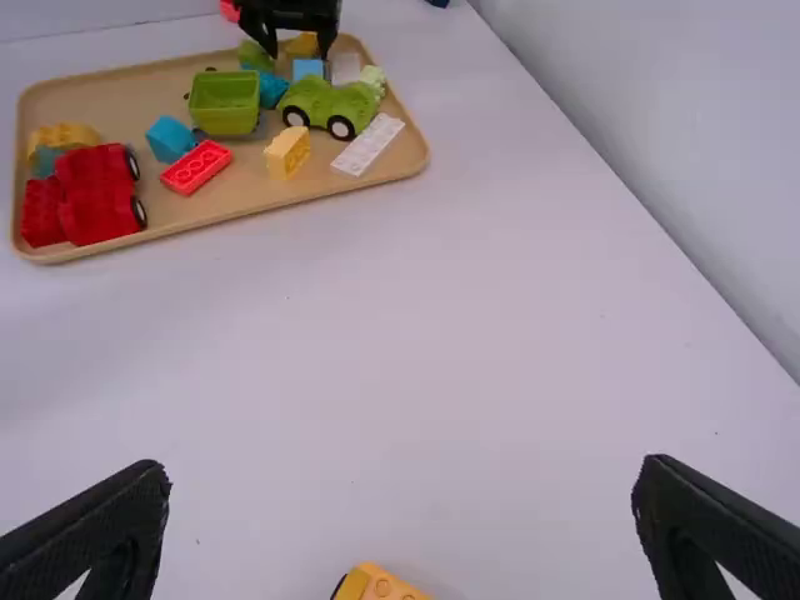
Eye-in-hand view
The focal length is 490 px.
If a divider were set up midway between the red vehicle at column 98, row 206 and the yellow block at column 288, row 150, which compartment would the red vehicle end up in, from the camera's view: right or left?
Left.
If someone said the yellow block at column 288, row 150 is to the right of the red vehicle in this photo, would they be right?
Yes.
